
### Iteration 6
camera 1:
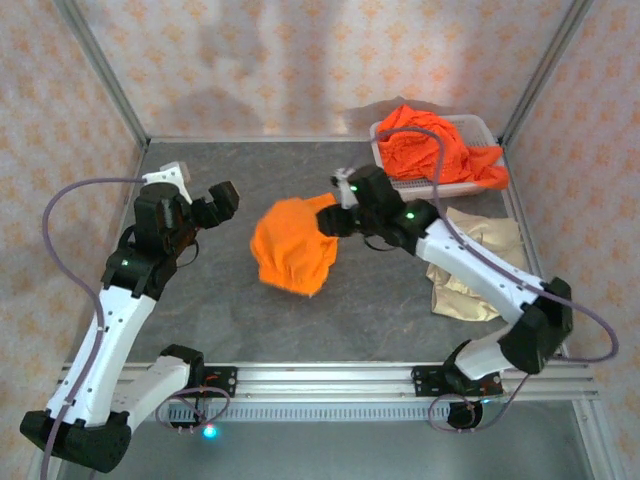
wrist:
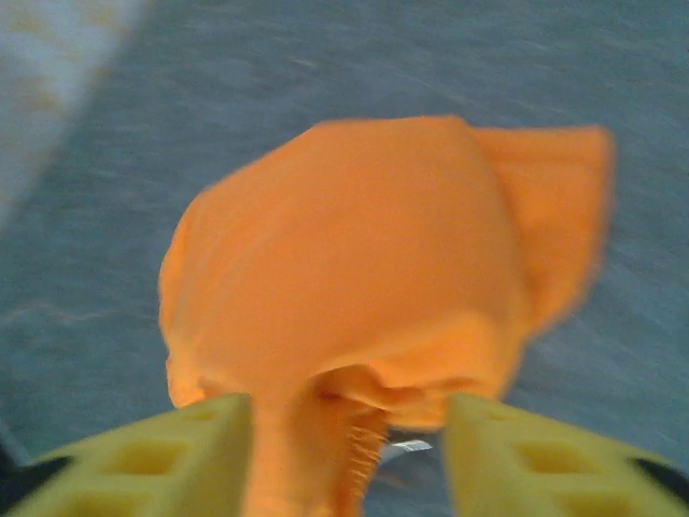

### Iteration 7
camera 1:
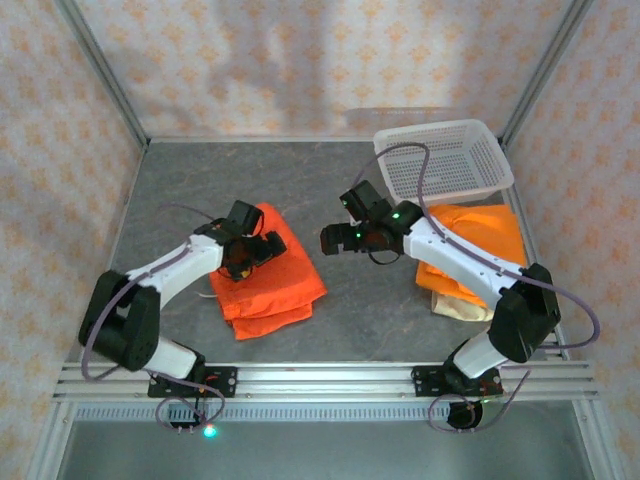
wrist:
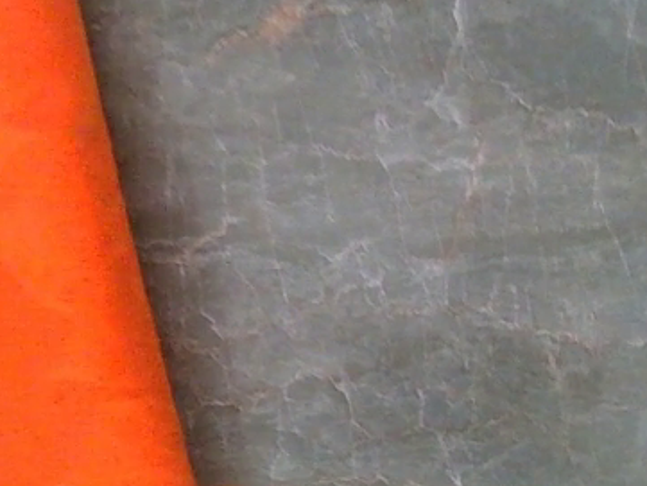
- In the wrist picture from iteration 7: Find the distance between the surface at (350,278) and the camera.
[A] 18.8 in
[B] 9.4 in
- B
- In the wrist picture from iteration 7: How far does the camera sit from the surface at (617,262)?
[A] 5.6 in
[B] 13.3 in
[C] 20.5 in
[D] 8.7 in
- D
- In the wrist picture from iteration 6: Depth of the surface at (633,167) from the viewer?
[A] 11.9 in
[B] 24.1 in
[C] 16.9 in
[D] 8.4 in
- A
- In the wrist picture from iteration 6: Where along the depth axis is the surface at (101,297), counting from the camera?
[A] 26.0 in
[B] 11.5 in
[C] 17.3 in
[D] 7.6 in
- C
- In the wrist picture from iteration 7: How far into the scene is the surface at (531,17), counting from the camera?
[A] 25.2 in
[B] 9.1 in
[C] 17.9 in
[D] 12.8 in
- B
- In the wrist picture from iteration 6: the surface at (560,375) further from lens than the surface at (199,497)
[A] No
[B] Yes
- B
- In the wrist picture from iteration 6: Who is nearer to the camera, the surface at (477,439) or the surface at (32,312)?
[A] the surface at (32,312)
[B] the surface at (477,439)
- B
